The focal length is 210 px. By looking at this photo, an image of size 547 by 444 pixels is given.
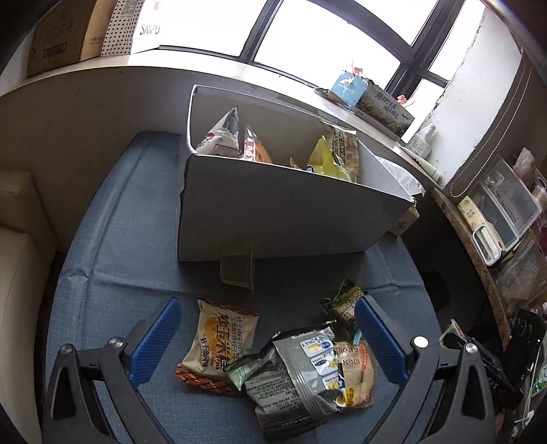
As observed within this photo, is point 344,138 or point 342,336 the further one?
point 344,138

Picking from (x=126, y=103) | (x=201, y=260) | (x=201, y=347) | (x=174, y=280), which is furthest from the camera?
(x=126, y=103)

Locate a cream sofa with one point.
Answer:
[17, 273]

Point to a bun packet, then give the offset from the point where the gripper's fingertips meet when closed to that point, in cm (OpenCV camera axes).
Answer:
[355, 372], offset (8.5, 9.9, 3.2)

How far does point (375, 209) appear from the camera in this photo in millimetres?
222

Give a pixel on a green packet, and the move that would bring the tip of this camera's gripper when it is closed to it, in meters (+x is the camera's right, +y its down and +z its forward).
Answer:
(348, 307), offset (0.082, 0.039, 0.070)

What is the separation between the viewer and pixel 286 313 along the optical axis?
0.205 m

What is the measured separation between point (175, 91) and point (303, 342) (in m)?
0.406

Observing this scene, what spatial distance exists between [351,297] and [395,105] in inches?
31.97

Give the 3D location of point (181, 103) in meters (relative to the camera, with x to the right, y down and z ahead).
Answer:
(-0.158, -0.238, 0.296)

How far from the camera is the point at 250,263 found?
0.665 feet

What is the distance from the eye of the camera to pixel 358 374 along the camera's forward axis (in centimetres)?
16.3

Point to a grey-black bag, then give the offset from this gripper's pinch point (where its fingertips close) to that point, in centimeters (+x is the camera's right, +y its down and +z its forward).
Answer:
(293, 375), offset (1.6, 5.8, -1.3)

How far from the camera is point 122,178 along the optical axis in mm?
226

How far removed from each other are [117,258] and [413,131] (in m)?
1.109

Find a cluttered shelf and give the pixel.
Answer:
(495,222)

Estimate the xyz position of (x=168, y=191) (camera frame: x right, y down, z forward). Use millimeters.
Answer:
(-131, -59, 245)

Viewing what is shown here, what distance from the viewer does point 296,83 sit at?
1.993 ft

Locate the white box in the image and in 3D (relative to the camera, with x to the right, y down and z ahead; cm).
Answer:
(273, 222), at (0.3, -1.3, 18.6)

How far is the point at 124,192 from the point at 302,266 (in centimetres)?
24.3

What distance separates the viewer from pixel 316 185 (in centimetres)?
16.4

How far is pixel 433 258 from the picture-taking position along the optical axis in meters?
1.033

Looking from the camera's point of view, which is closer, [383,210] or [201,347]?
[201,347]
